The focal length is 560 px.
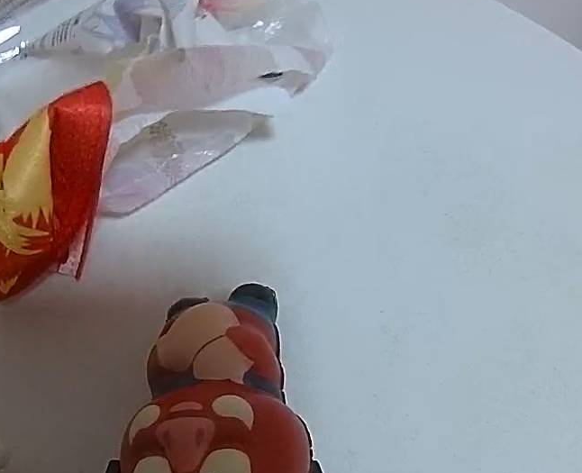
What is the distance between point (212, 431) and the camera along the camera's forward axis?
0.310 feet

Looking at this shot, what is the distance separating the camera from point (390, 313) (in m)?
0.15

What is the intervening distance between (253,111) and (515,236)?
0.308 ft

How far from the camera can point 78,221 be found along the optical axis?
14.7 centimetres

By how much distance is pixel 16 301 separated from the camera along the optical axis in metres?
0.17

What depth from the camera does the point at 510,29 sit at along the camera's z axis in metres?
0.23

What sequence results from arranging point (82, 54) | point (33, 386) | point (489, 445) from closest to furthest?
point (489, 445) → point (33, 386) → point (82, 54)

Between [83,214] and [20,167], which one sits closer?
[20,167]

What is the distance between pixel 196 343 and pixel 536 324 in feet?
0.31

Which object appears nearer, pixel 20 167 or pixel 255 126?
pixel 20 167

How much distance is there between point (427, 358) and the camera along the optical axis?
0.464 feet

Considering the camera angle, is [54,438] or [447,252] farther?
[447,252]

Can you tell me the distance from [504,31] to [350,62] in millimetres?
77

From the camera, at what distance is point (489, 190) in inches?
6.83

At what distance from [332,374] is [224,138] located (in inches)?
3.78

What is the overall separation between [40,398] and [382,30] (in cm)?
20.0

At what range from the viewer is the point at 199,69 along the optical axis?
148 mm

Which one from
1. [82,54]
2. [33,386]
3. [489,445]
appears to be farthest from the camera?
[82,54]

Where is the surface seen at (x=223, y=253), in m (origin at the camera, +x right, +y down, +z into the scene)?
(-0.020, 0.005, 0.168)

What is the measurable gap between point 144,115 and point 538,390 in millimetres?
129

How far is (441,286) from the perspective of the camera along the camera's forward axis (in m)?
0.15

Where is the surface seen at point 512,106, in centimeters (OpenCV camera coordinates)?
(8.5, -5.2, 19.7)

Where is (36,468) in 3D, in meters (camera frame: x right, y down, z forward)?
(-0.069, 0.062, 0.130)
